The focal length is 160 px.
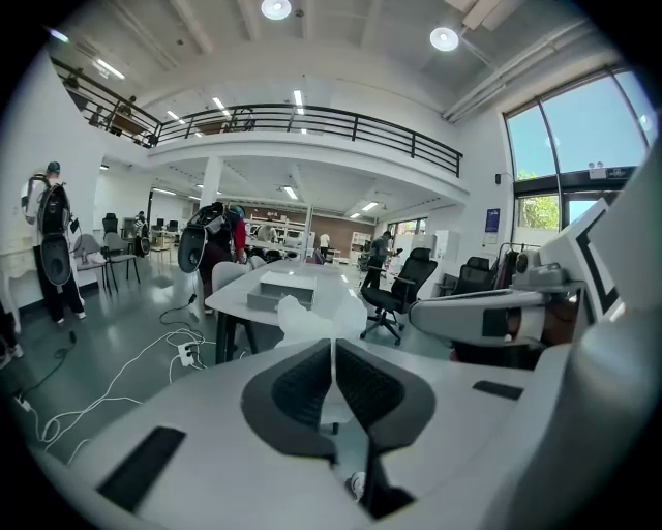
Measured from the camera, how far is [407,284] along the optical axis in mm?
1492

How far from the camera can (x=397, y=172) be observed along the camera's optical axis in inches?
101.72

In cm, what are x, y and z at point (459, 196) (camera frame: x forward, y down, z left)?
(274.4, -153.2, -287.8)

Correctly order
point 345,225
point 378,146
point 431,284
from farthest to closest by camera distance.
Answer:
point 345,225 → point 431,284 → point 378,146

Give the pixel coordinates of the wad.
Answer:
(303, 320)

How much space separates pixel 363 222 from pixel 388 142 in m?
2.796

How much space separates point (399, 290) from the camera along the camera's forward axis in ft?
5.921

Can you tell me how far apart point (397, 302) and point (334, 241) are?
13.058 ft

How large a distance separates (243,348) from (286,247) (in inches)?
87.37

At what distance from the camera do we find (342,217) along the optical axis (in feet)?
16.911

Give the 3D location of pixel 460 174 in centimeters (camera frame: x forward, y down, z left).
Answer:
(276.2, -214.2, -307.7)

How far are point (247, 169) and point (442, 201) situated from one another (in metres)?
4.958

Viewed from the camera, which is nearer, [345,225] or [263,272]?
[263,272]

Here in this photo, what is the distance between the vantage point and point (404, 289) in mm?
1538

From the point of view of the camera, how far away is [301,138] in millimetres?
2271

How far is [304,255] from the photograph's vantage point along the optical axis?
118.75 inches

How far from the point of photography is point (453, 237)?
116.80 inches

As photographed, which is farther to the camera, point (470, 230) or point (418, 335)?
point (470, 230)
